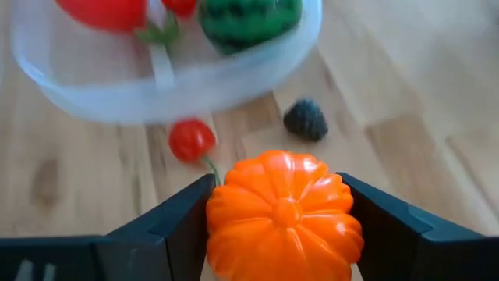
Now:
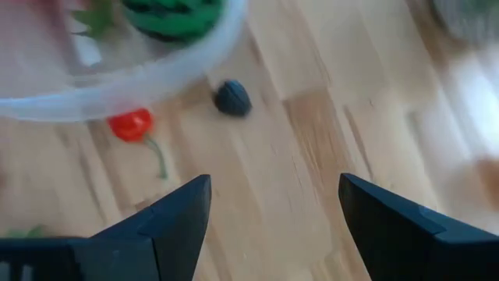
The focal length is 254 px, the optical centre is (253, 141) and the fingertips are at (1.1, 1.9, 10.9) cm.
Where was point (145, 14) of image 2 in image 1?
[222, 17]
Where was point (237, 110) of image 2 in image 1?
[312, 132]
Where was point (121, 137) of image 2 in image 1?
[177, 155]
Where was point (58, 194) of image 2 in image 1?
[102, 219]
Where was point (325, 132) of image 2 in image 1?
[423, 164]
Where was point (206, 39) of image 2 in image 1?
[280, 41]
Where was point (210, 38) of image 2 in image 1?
[285, 41]
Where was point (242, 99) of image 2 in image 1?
[318, 119]
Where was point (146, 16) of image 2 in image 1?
[223, 19]
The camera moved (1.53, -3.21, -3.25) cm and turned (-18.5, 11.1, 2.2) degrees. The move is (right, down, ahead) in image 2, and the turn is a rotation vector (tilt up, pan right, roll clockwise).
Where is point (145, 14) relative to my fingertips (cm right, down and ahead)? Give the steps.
In image 1: (222, 17)
Lens distortion: small
Without the rotation = (222, 17) rotated by (18.5, -11.1, -2.2) degrees = (146, -118)
Disparity in y = -118 - 14 = -132 px
Pixels from centre = -118 - 141 = -259 px
Depth = (focal length * move down - pixels from centre * move ahead) / disparity = (254 * (-3.21) - (-259) * (-3.25)) / (-132) = (-815.34 - 841.75) / (-132) = -1657.09 / (-132) = 12.6 cm
Right of the camera = (x - centre x) * depth / focal length = (145 - 253) * 12.6 / 254 = -5.4 cm
Down from the camera = (y - centre y) * depth / focal length = (14 - 141) * 12.6 / 254 = -6.3 cm
Offset = (right, down, depth) - fingertips = (-5.4, -6.3, 12.6) - (1.1, 1.9, 10.9) = (-6.5, -8.2, 1.7) cm
Is that point where the fingertips would close? no
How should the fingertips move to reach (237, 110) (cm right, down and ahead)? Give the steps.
In image 1: (312, 132)
Lens distortion: small
Without the rotation = (312, 132) rotated by (18.5, -11.1, -2.2) degrees = (262, 46)
Disparity in y = 46 - 110 = -64 px
Pixels from centre = 46 - 141 = -95 px
Depth = (focal length * move down - pixels from centre * move ahead) / disparity = (254 * (-3.21) - (-95) * (-3.25)) / (-64) = (-815.34 - 308.75) / (-64) = -1124.09 / (-64) = 17.6 cm
Right of the camera = (x - centre x) * depth / focal length = (237 - 253) * 17.6 / 254 = -1.1 cm
Down from the camera = (y - centre y) * depth / focal length = (110 - 141) * 17.6 / 254 = -2.1 cm
Offset = (right, down, depth) - fingertips = (-1.1, -2.1, 17.6) - (1.1, 1.9, 10.9) = (-2.2, -4.0, 6.7) cm
Is that point where the fingertips would close? no
